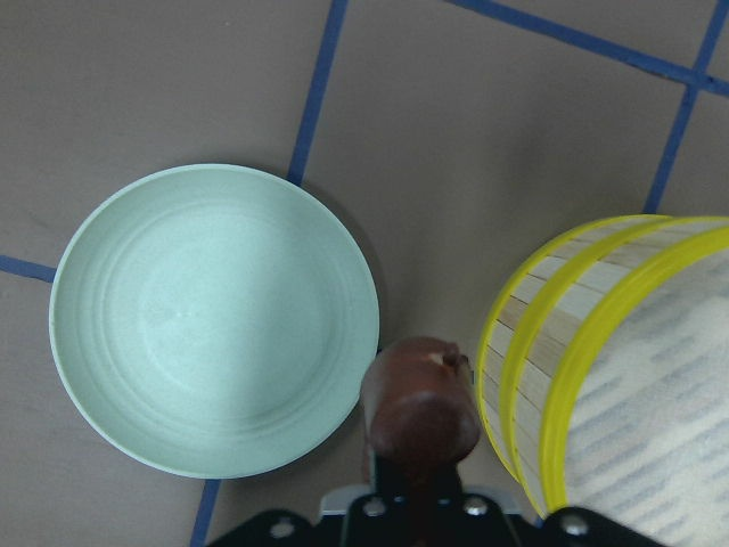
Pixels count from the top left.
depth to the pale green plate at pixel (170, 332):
34.5 cm
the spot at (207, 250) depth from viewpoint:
33.9 cm
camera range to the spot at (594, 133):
35.5 cm
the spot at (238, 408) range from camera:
35.6 cm
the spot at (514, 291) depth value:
34.8 cm
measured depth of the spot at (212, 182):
32.2 cm
